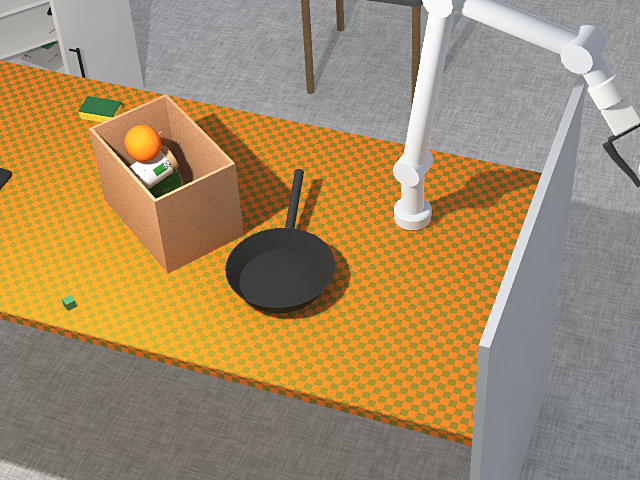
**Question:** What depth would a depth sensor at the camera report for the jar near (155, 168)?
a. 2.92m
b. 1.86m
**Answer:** a

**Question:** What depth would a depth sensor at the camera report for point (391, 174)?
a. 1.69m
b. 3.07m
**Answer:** b

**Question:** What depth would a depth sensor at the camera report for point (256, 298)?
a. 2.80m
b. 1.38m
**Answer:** a

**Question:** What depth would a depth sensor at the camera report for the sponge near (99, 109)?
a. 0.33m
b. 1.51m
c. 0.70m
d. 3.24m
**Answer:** d

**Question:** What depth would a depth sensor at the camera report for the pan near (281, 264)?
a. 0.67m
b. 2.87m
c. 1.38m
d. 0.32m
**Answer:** b

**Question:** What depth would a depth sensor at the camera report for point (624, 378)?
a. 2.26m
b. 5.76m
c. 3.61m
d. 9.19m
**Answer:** c

